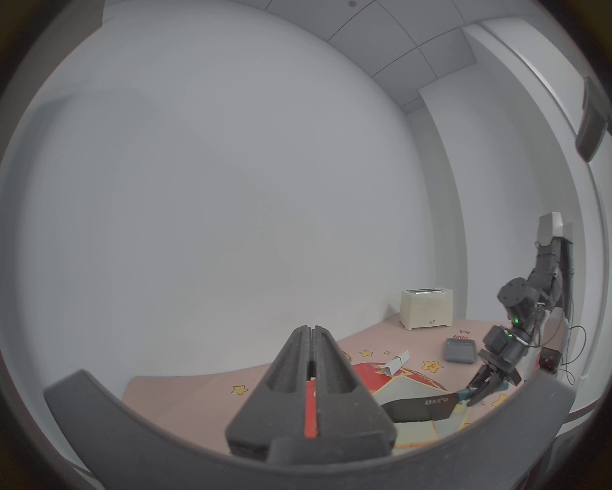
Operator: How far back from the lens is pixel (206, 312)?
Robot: 0.346 m
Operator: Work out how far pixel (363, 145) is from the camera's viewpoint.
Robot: 0.827 m
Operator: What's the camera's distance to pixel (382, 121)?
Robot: 1.088 m
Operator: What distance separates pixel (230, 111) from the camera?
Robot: 0.412 m
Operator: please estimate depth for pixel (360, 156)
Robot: 0.788 m
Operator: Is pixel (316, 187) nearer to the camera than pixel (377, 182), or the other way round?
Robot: pixel (316, 187)
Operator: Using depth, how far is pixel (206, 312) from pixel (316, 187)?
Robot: 0.519 m
